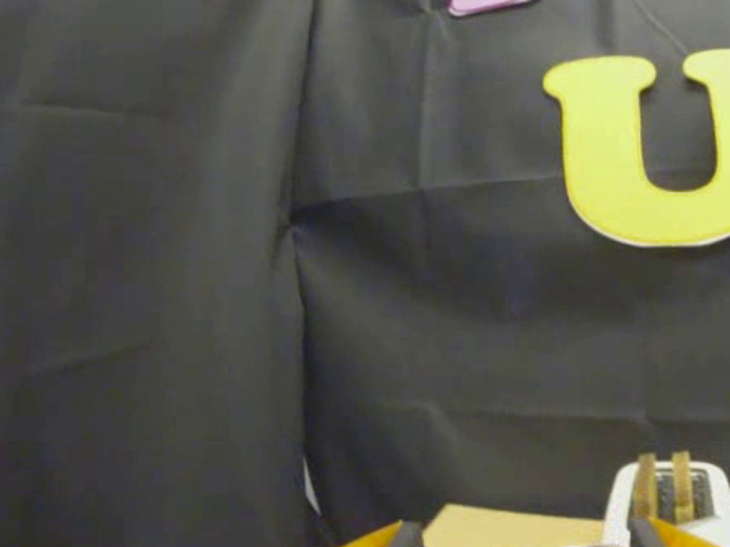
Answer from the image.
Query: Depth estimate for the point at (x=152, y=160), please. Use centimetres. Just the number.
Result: 79.7
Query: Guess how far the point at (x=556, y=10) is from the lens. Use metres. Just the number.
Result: 0.732
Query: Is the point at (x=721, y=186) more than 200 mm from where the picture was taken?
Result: yes
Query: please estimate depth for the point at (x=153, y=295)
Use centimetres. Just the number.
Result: 79.6
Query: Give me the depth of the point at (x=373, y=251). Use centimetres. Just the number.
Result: 91.5
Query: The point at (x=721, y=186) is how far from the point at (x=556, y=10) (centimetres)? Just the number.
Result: 43.9
